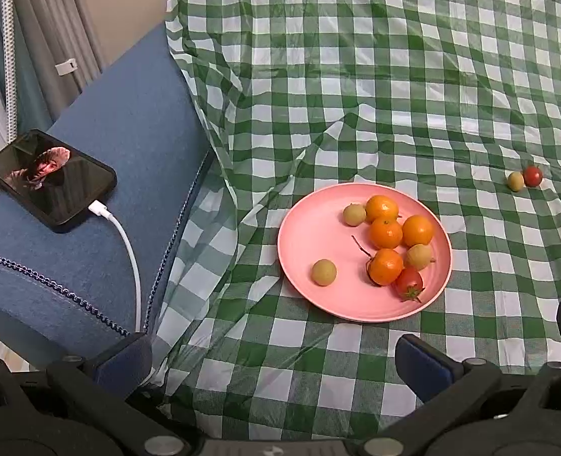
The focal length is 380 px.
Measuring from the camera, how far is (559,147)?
0.51 m

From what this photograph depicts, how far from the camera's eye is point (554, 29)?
0.51 meters

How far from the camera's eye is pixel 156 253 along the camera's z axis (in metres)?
0.38

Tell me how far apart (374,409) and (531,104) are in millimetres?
585

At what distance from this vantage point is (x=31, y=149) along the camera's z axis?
32.2cm

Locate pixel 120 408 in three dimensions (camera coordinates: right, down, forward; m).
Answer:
(-0.034, 0.038, 0.068)

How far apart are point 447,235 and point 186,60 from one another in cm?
41.3

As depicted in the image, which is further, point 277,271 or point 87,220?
point 277,271

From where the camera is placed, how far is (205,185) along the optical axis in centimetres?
48.4

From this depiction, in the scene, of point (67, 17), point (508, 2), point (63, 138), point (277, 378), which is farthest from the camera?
point (67, 17)

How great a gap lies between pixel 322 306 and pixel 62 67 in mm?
763

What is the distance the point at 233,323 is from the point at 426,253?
0.724 ft

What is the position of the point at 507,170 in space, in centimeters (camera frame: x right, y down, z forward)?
(35.6, -9.3, 50.4)

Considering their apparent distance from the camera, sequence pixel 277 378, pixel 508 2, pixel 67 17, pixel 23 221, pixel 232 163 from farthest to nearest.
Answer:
1. pixel 67 17
2. pixel 508 2
3. pixel 232 163
4. pixel 277 378
5. pixel 23 221

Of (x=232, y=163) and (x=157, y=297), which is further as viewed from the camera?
(x=232, y=163)

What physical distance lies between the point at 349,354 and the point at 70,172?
317 millimetres

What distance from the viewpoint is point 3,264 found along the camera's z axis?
243 mm

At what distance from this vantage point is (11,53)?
1.750 feet

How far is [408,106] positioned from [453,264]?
12.57 inches

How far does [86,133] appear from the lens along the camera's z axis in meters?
0.36

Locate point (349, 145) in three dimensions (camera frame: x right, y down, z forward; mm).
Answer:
(106, -127, 555)

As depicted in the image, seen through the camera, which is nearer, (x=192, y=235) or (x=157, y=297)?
(x=157, y=297)

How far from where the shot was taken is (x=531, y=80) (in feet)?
1.78
